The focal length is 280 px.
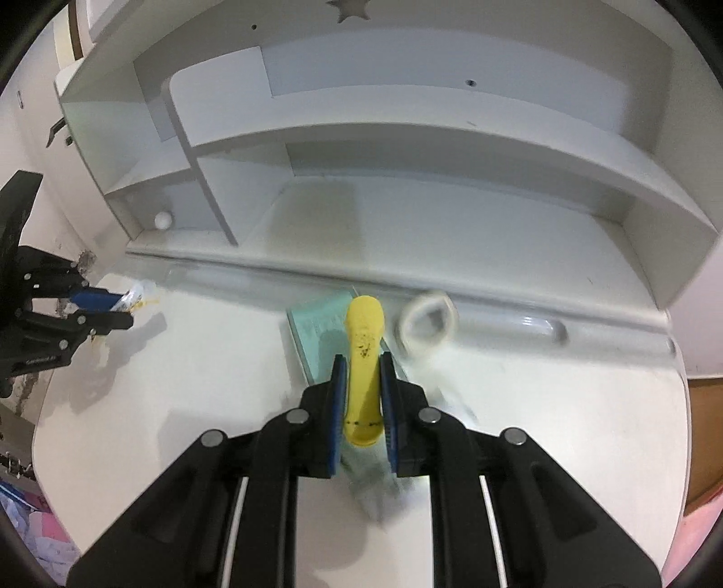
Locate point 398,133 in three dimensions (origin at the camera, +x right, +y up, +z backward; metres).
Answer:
(0.023, 0.102, -0.147)

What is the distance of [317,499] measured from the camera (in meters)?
0.14

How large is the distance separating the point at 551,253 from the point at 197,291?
0.36 meters

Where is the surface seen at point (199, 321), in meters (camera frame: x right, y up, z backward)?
(-0.150, -0.020, -0.226)

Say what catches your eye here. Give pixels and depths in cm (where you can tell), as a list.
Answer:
- yellow banana peel (363, 344): 13.2 cm
- sachet (140, 292)

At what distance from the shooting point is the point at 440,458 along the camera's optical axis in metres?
0.06

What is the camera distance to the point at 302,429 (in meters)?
0.07

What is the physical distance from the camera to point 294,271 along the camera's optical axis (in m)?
0.25

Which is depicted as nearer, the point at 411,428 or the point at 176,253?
the point at 411,428

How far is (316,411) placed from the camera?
0.09m

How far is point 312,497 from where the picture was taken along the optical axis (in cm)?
13.6

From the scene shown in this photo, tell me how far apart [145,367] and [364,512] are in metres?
0.23

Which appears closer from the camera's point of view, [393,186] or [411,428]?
[411,428]

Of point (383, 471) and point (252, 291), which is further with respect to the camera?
point (252, 291)

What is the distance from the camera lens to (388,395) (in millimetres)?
95

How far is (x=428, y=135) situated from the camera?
14.3cm

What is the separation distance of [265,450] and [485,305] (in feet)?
0.63

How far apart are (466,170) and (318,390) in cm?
30.6
